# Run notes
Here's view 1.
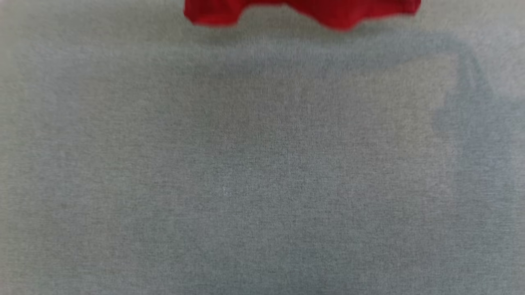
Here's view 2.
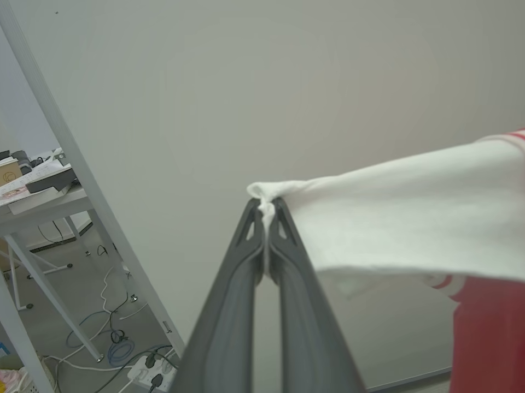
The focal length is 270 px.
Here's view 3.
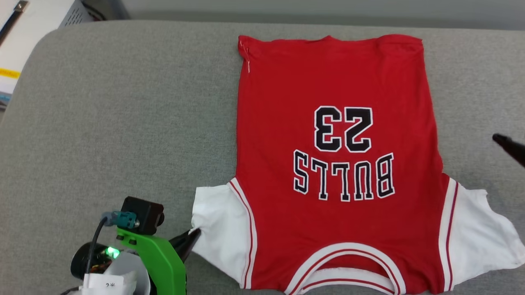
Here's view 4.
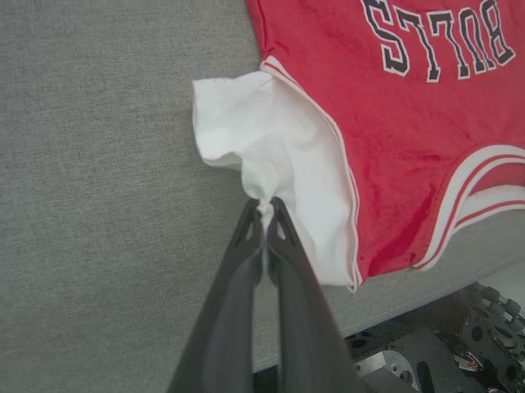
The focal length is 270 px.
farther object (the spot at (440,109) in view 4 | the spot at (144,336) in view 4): The spot at (440,109) in view 4.
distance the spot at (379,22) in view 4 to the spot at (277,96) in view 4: 11 cm.
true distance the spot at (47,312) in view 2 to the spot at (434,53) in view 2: 204 cm.
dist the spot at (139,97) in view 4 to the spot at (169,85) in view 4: 2 cm.
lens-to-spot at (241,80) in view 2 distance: 35 cm.
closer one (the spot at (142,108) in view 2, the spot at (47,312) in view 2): The spot at (142,108) in view 2.
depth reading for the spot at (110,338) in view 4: 15 cm.
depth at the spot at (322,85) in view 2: 36 cm.
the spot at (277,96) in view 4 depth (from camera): 16 cm.
